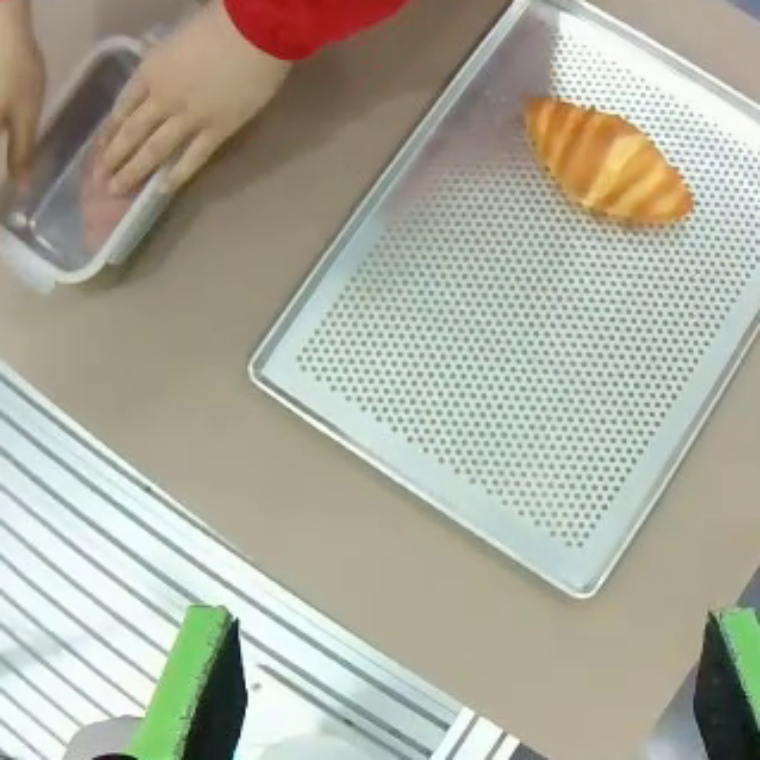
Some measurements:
[request] Determine the length of the golden croissant-shaped bread located at (606, 160). (Unit: millimeters) Answer in JSON.
[reply] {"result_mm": 146}
[request] Please check if the perforated metal tray located at (496, 368)'s width goes beyond 200 millimetres. Answer in JSON.
[reply] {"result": true}
[request] The golden croissant-shaped bread located at (606, 160) width in millimeters? Answer in JSON.
[reply] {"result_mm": 72}
[request] For this image, determine the depth of the lidded airtight container located at (82, 187). (Unit: millimeters) Answer in JSON.
[reply] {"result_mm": 645}
[request] i need the depth for the perforated metal tray located at (496, 368)
(Unit: millimeters) Answer in JSON.
[reply] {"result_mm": 639}
